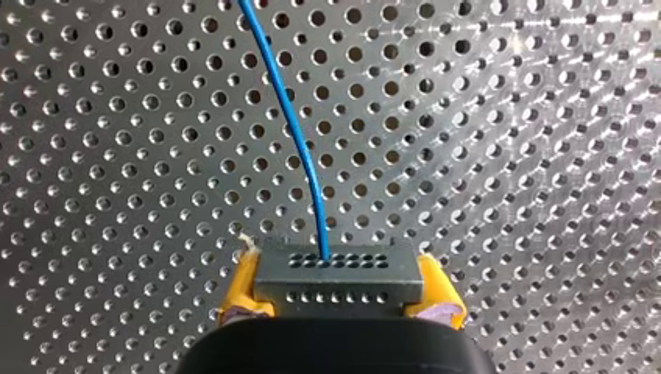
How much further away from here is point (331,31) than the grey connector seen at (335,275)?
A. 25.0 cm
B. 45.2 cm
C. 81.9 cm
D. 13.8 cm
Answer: D
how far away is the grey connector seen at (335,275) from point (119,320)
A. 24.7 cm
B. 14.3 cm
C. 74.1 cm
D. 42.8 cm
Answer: A
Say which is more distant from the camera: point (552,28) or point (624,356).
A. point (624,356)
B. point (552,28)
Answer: A
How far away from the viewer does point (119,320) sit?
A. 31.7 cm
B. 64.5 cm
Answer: A
